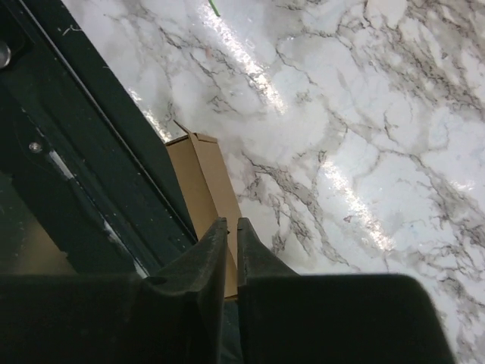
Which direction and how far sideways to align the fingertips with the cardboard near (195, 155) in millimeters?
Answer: left by 29 mm
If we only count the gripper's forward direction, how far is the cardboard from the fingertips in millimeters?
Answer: 77 mm
